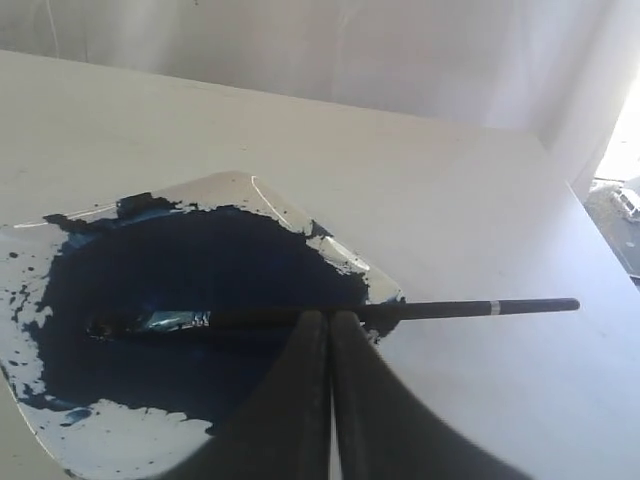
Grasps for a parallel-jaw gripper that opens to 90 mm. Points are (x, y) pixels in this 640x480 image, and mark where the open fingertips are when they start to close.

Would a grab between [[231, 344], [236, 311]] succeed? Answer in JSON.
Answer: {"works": true}

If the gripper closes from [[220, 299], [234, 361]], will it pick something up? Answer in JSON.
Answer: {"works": true}

